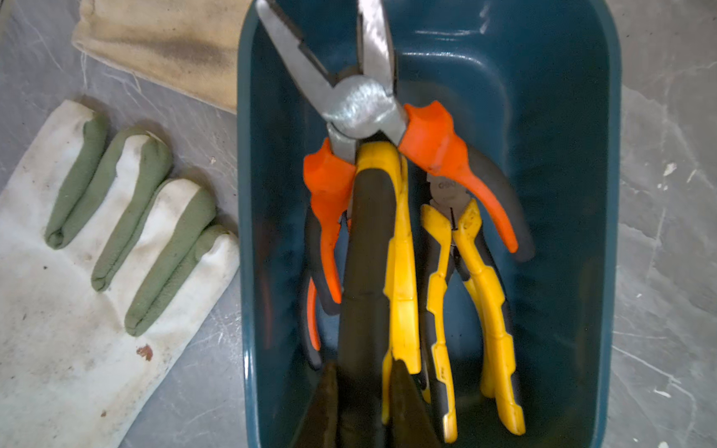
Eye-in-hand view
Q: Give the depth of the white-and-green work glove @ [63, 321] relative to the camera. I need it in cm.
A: 17 centimeters.
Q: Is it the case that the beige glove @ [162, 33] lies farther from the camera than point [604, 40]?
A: Yes.
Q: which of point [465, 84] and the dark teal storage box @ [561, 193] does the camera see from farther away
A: Point [465, 84].
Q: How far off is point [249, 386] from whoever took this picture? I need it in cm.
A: 12 centimeters.
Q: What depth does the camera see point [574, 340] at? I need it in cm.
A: 14 centimeters.
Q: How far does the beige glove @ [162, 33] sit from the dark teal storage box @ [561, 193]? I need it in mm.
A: 246 millimeters.
